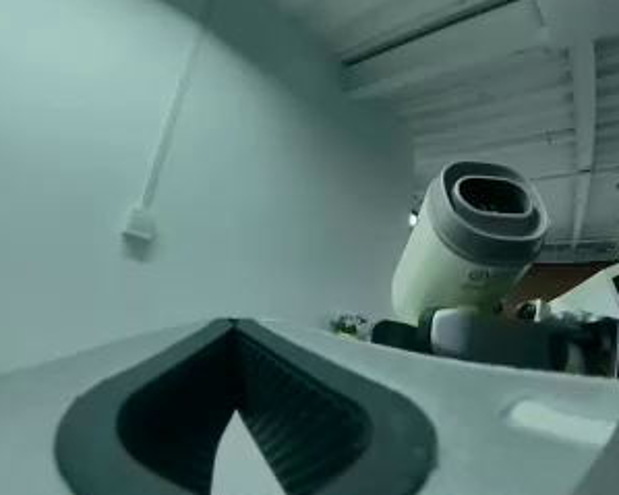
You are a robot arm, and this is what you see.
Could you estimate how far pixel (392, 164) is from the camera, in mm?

2106 mm

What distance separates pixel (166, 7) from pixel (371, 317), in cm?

192.5 cm

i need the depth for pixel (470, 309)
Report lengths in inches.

6.9 in

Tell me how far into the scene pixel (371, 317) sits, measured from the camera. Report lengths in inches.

77.3 in

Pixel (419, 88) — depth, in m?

1.830 m

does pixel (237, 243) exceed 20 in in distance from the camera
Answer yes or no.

yes

